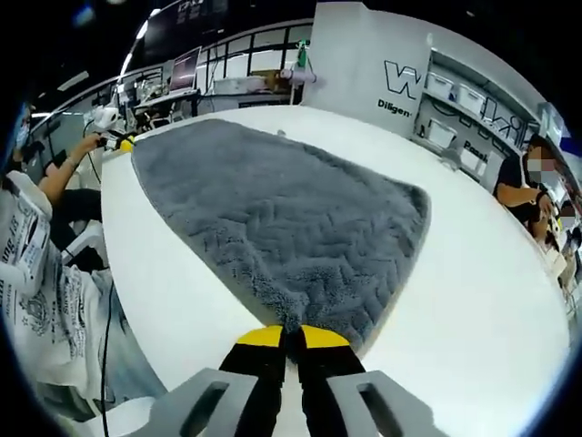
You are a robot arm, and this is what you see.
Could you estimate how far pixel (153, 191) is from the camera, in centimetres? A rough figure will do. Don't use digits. Twenty-two centimetres.
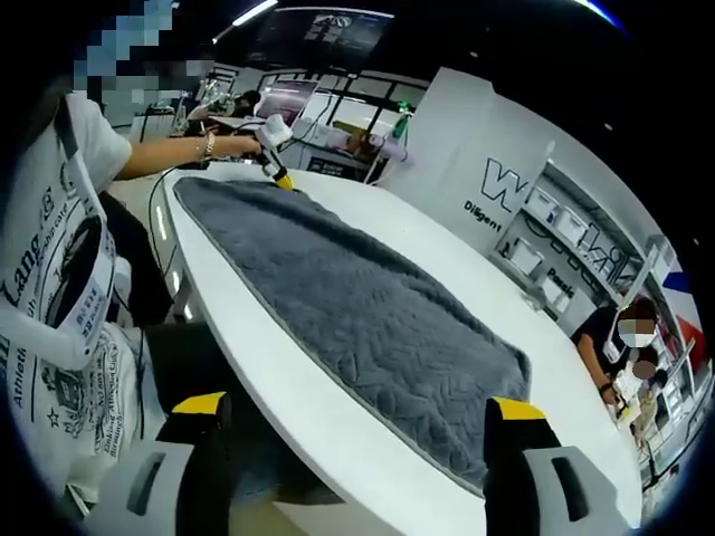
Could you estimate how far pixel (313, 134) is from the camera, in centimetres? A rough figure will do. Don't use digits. Two hundred centimetres.
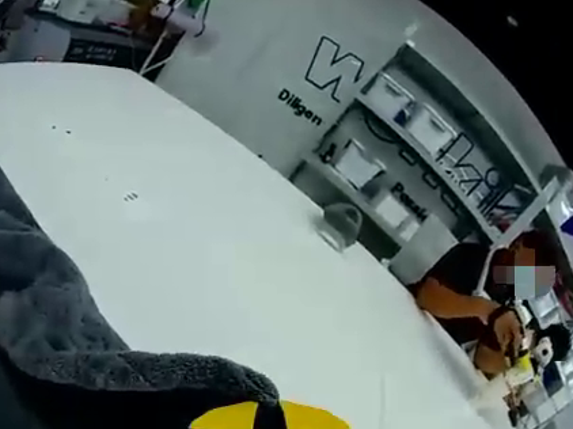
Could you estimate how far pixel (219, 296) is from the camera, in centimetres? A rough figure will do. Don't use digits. Thirty-three centimetres.
